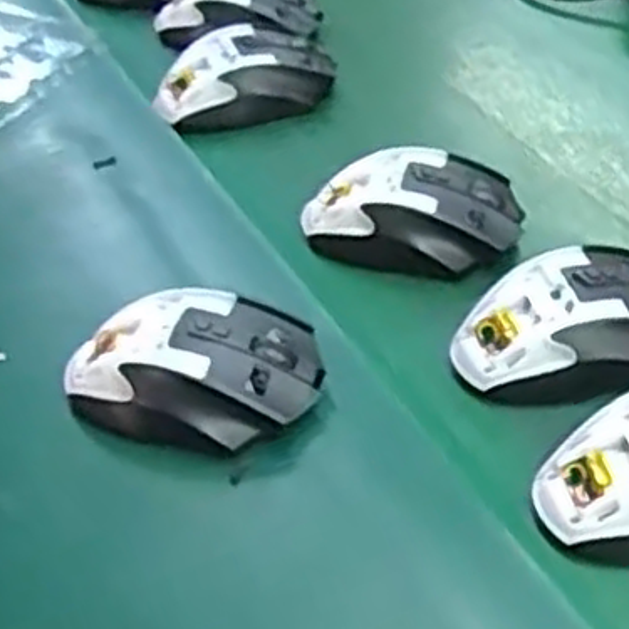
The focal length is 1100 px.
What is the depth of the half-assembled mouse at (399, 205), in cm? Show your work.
Opposite edges: (303, 207), (522, 235)
Real size: about 12.0 cm
Apparent size = sqrt((522 - 303)^2 + (235 - 207)^2) = 221 px
Distance from the camera = focal length * real size / apparent size = 1100 * 12.0 / 221 = 59.7 cm
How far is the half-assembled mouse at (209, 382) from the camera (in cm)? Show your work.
Opposite edges: (76, 349), (322, 394)
Real size: about 11.3 cm
Apparent size = sqrt((322 - 76)^2 + (394 - 349)^2) = 250 px
Distance from the camera = focal length * real size / apparent size = 1100 * 11.3 / 250 = 49.7 cm
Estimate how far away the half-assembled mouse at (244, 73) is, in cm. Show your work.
Opposite edges: (152, 104), (333, 63)
Real size: about 12.0 cm
Apparent size = sqrt((333 - 152)^2 + (104 - 63)^2) = 186 px
Distance from the camera = focal length * real size / apparent size = 1100 * 12.0 / 186 = 71.0 cm
